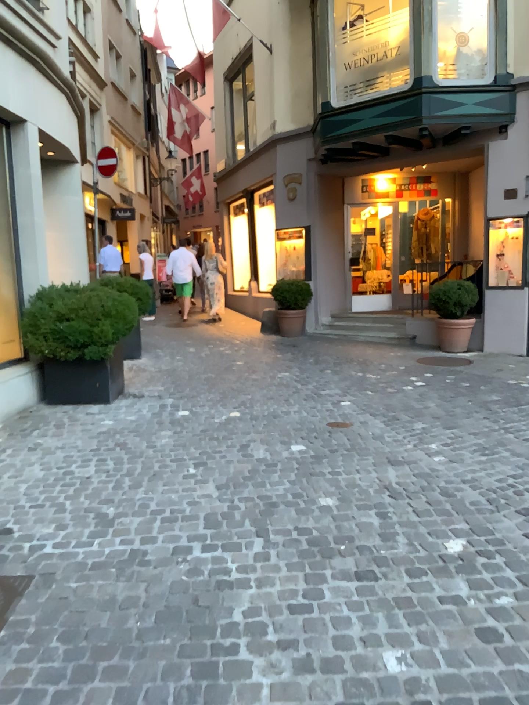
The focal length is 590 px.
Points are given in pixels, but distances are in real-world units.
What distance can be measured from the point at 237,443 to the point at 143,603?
201 centimetres

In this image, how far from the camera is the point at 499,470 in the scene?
3.68 metres

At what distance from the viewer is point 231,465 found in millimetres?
3828

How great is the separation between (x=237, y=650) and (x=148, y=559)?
0.75m

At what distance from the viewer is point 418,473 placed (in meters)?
3.65

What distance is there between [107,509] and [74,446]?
3.82ft

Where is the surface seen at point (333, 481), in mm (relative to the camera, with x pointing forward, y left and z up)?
(3521, -417, -817)

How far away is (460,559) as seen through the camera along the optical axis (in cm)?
260

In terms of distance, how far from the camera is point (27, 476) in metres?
3.67

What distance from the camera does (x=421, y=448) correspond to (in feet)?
13.5

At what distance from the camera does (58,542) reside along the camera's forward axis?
2811mm

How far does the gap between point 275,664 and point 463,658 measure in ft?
2.04

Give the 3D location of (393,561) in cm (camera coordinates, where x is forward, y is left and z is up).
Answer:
(258, -57, -95)

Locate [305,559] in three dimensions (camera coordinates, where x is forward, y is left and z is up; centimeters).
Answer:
(261, -19, -95)

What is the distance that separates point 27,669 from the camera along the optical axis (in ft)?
6.31

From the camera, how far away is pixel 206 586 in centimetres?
241
